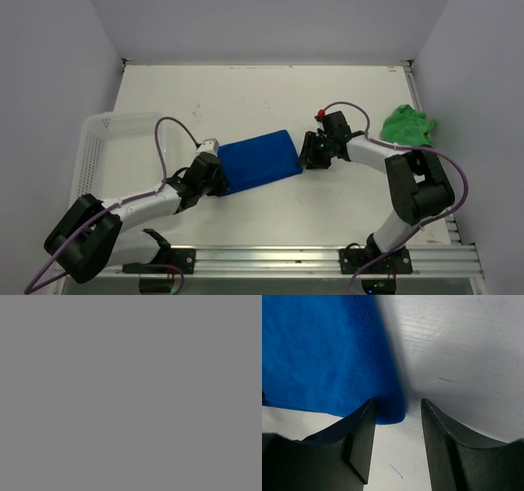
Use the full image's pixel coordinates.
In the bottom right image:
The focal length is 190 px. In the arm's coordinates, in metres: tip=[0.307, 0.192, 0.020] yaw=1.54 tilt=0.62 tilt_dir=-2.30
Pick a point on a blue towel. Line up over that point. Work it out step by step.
Blue towel: at (306, 335)
Where the gripper would land: (401, 399)
Gap right in the image ≈ -0.092 m
Gap up in the image ≈ 0.043 m
Image right, in the arm's axes = (cos(yaw), sin(yaw)) = (cos(1.54), sin(1.54)) = (0.031, 1.000)
Image up, in the arm's axes = (-sin(yaw), cos(yaw)) = (-1.000, 0.031)
Move = gap right × image right + gap up × image up = -0.092 × (0.031, 1.000) + 0.043 × (-1.000, 0.031) = (-0.046, -0.091) m
New position = tip + move = (0.307, 0.192) + (-0.046, -0.091) = (0.261, 0.101) m
Distance to move = √((-0.046)² + (-0.091)²) = 0.102 m
Lined up to begin with (within 0.02 m)? 0.102 ≥ 0.02, so no
